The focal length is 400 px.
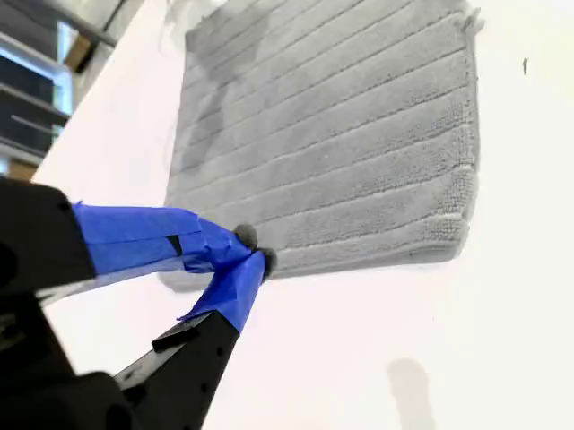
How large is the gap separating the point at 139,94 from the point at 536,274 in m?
0.420

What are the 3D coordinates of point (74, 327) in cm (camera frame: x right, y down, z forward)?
(-22.4, 11.7, 42.3)

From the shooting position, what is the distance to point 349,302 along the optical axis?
0.228 meters

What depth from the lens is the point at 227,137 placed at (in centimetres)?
32.9

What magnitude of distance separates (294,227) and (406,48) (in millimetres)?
125

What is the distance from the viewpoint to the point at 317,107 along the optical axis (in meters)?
0.270

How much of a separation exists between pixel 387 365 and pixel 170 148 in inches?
11.02

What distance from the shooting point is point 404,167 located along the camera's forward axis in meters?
0.220

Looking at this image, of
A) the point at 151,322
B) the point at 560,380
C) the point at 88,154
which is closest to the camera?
the point at 560,380

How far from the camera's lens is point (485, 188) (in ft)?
0.629

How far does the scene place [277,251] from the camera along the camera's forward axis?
268mm

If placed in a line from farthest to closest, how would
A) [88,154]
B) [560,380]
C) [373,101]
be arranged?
[88,154], [373,101], [560,380]

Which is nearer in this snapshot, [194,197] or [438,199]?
[438,199]

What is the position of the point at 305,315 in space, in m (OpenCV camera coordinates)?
(0.009, 0.061, 0.245)

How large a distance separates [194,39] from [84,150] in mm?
221

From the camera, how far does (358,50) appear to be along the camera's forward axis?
0.840 ft

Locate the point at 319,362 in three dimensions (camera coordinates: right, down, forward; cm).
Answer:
(1.7, 8.5, 23.3)

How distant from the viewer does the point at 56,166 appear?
22.64 inches

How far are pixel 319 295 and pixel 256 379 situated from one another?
7.0 centimetres

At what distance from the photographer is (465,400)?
182 millimetres

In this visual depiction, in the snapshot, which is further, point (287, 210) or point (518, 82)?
point (287, 210)

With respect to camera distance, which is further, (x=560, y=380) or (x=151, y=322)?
(x=151, y=322)

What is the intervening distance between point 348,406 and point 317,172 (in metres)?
0.136
